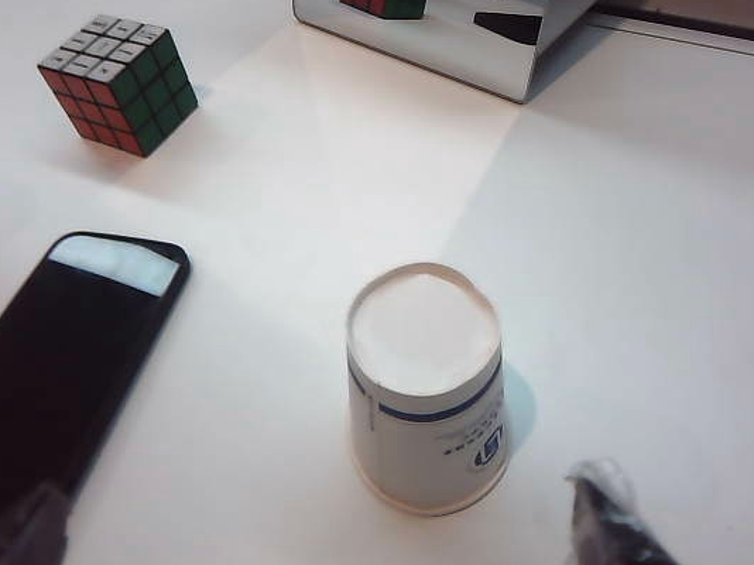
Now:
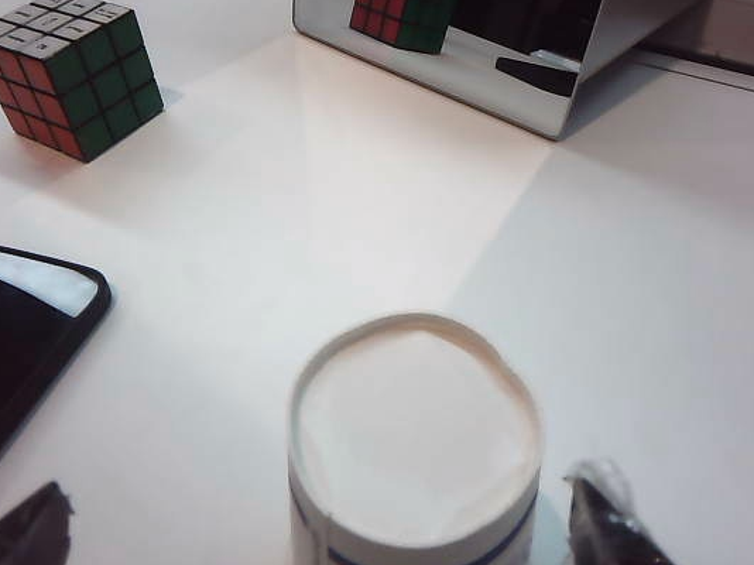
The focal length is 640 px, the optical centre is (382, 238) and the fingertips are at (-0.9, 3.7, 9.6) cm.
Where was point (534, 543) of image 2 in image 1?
[505, 396]
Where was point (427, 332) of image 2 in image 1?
[427, 274]
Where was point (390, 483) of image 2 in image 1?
[411, 363]
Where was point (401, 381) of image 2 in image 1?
[414, 305]
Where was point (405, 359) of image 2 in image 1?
[415, 291]
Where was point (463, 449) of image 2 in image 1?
[454, 340]
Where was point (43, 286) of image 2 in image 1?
[139, 260]
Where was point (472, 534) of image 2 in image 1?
[461, 385]
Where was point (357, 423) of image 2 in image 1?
[389, 331]
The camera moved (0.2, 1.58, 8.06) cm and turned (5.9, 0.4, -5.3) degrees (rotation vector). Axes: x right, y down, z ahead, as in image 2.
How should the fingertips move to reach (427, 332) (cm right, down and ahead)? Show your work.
Same point in image 1: (427, 274)
Lens distortion: small, but the point shifts too little to triangulate reliably
Depth by eye: about 14.9 cm
Right of the camera = (x - centre x) * depth / focal length = (427 - 382) * 14.9 / 640 = 1.0 cm
Down from the camera = (y - centre y) * depth / focal length = (332 - 238) * 14.9 / 640 = 2.2 cm
Offset = (right, down, depth) - fingertips = (1.0, 2.2, 14.9) - (-0.9, 3.7, 9.6) = (1.9, -1.5, 5.3) cm
Between the fingers? no
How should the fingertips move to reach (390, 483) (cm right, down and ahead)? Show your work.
Same point in image 1: (411, 363)
Lens distortion: small
Corrected for the turn = (411, 363) rotated by (-5.9, -0.4, 5.3) degrees = (392, 435)
Parallax in y = 435 - 483 = -48 px
Pixels from centre = 435 - 238 = 197 px
Depth = (focal length * move down - pixels from centre * move ahead) / parallax = (640 * 1.58 - 197 * 8.06) / (-48) = (1011.2 - 1587.82) / (-48) = -576.62 / (-48) = 12.0 cm
Right of the camera = (x - centre x) * depth / focal length = (390 - 382) * 12.0 / 640 = 0.1 cm
Down from the camera = (y - centre y) * depth / focal length = (483 - 238) * 12.0 / 640 = 4.6 cm
Offset = (right, down, depth) - fingertips = (0.1, 4.6, 12.0) - (-0.9, 3.7, 9.6) = (1.0, 0.9, 2.4) cm
Between the fingers? no
